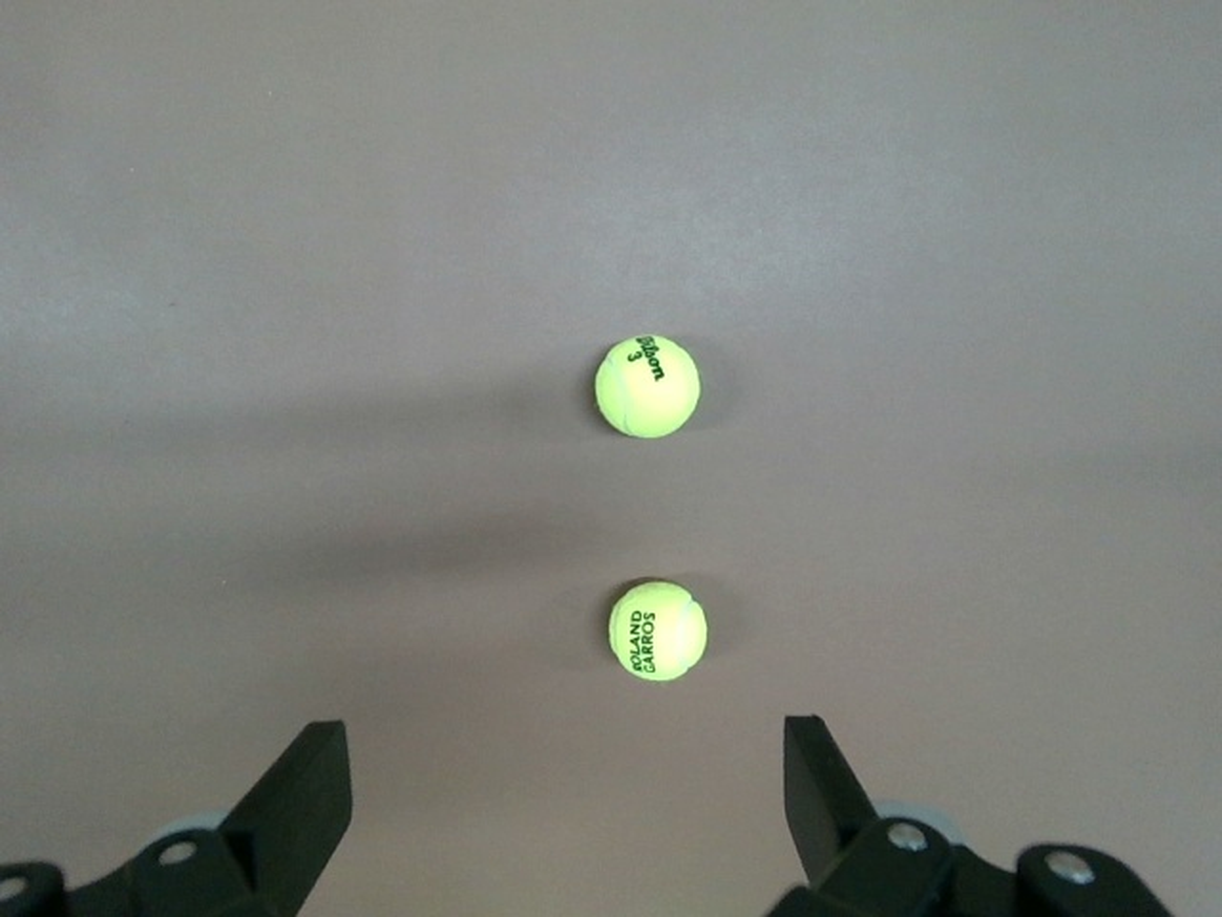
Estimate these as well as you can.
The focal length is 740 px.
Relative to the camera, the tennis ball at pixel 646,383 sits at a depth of 46.2 centimetres.
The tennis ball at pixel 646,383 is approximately 6.6 centimetres in width.
